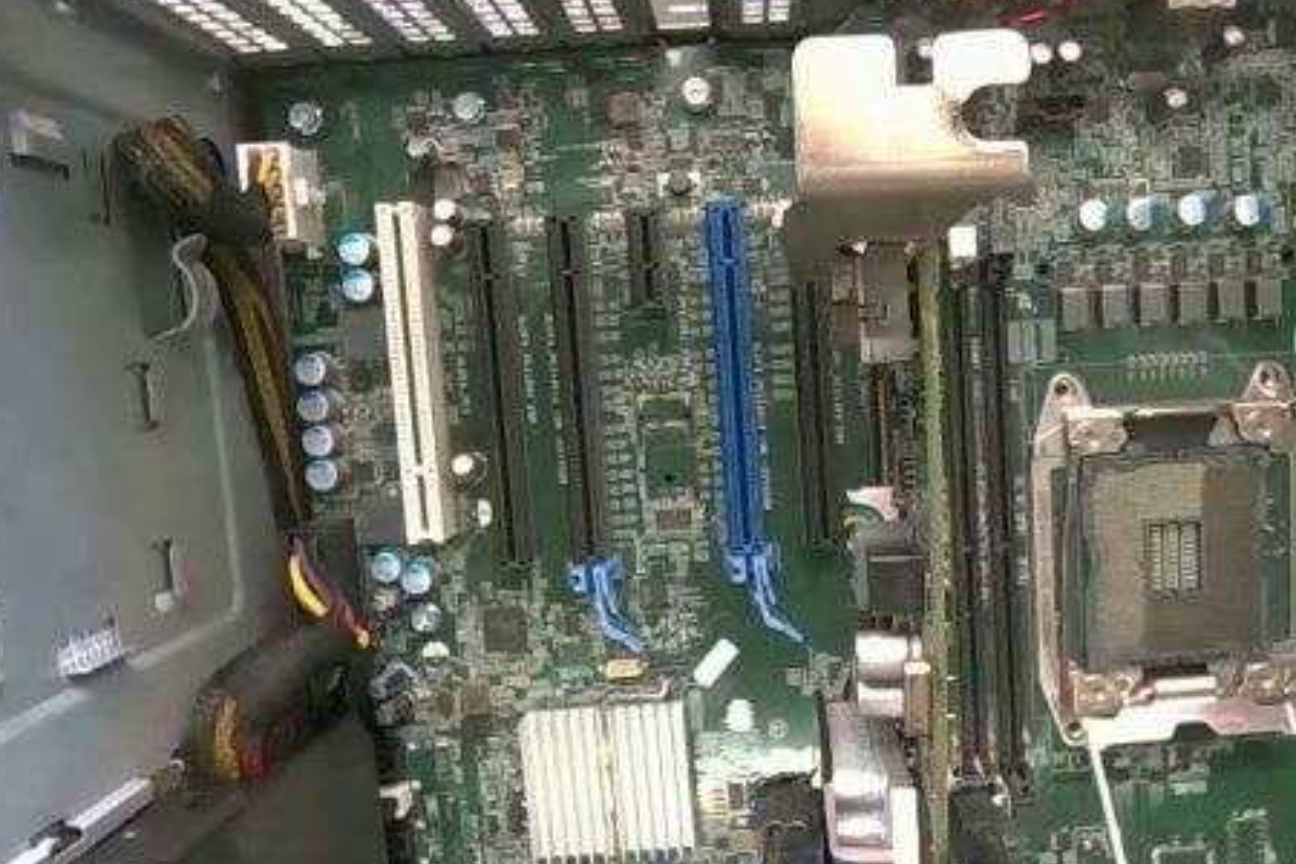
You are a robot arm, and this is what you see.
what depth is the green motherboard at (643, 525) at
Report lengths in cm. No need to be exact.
30 centimeters

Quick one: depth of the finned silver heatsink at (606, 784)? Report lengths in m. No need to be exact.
0.30 meters

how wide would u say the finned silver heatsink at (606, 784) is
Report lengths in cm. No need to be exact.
4 centimeters

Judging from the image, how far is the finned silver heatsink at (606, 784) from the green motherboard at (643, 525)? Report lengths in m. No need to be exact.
0.07 meters

